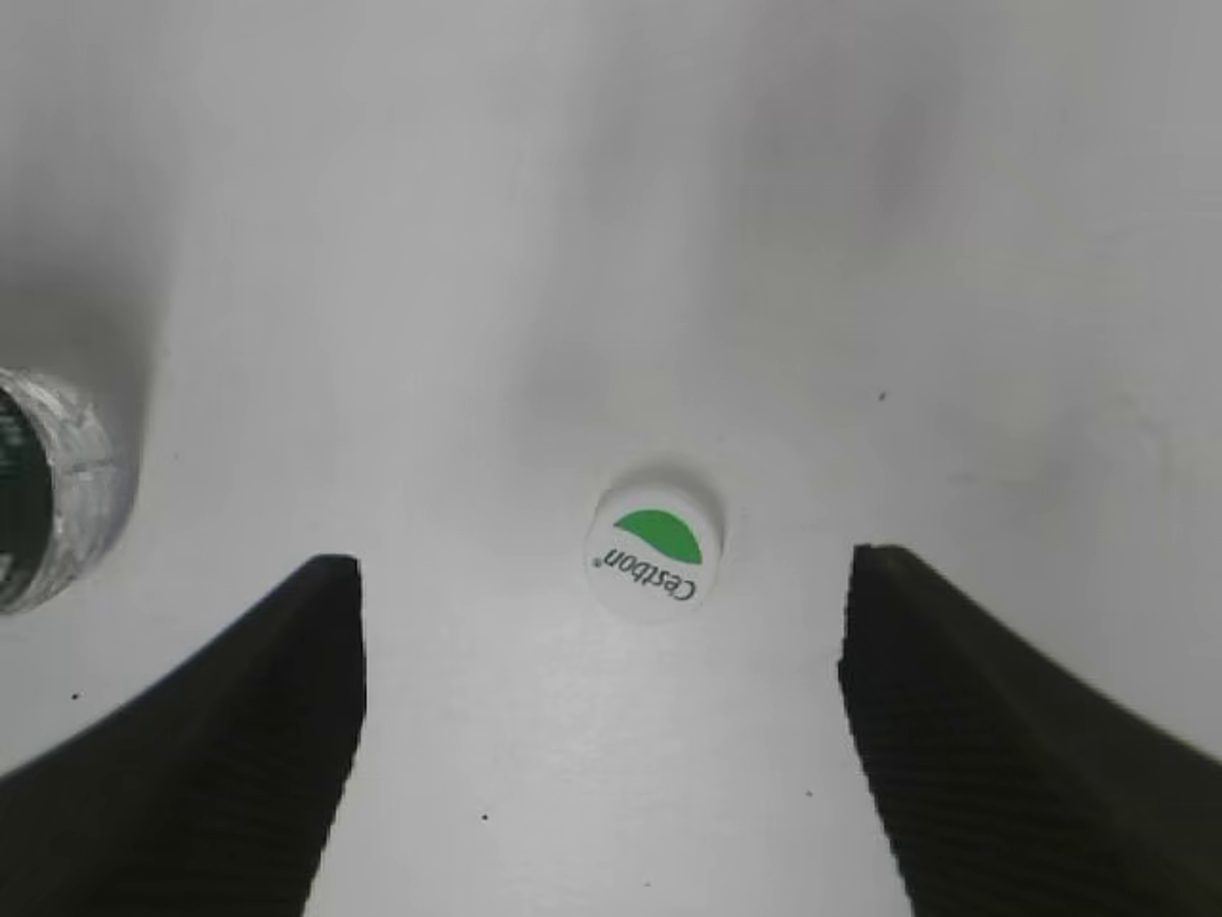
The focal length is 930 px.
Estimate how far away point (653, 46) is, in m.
0.21
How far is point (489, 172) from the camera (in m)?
0.21
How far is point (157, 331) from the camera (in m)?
0.22
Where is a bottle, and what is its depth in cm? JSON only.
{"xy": [65, 482], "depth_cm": 20.5}
